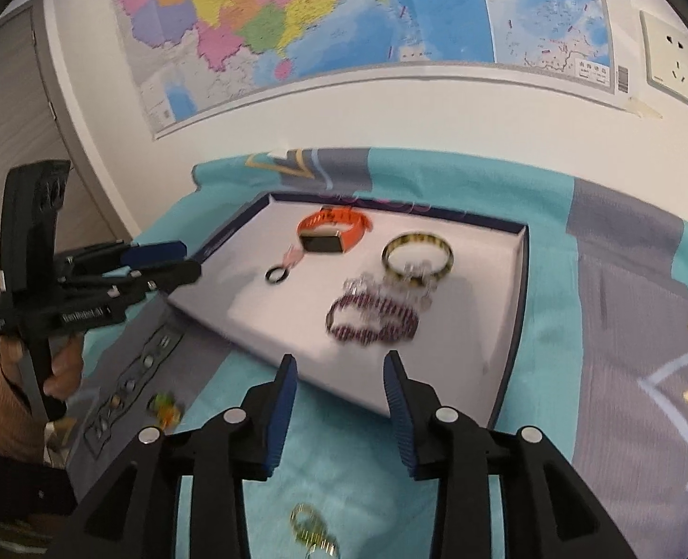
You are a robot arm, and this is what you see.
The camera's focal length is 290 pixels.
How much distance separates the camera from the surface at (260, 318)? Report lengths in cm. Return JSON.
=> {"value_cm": 23.6}
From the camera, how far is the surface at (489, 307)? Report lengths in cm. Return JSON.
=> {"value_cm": 19.6}
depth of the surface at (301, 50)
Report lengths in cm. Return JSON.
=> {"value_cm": 29.4}
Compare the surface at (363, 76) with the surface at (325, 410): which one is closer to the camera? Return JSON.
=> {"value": "surface at (325, 410)"}
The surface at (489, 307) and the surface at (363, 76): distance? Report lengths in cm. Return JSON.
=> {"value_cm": 29.6}
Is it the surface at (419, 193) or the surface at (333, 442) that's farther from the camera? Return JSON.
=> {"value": "surface at (419, 193)"}
